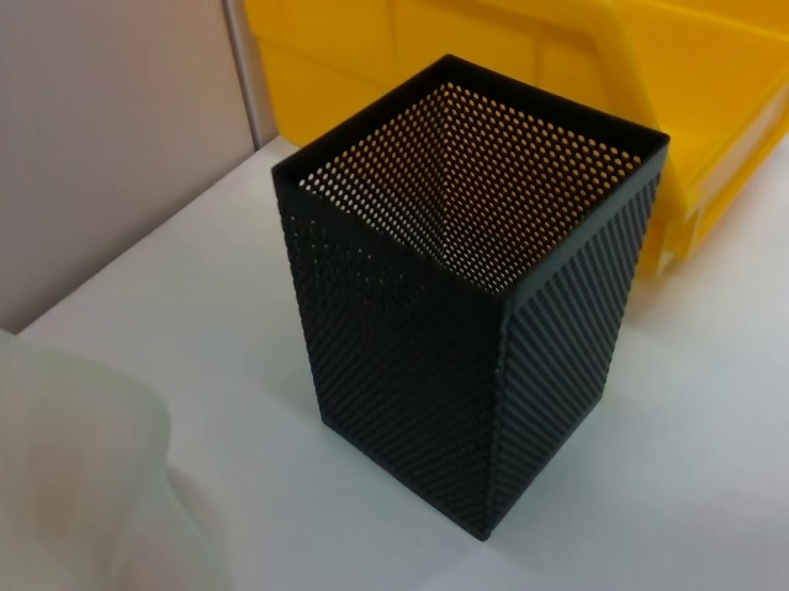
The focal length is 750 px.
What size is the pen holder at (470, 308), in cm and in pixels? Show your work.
True size ≈ 12.7 cm
Opposite edges: (372, 459), (511, 80)
Size in the image = √((511 − 372)² + (459 − 80)²) = 404 px
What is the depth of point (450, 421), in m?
0.20
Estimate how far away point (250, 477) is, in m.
0.25
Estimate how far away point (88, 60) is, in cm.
28.6
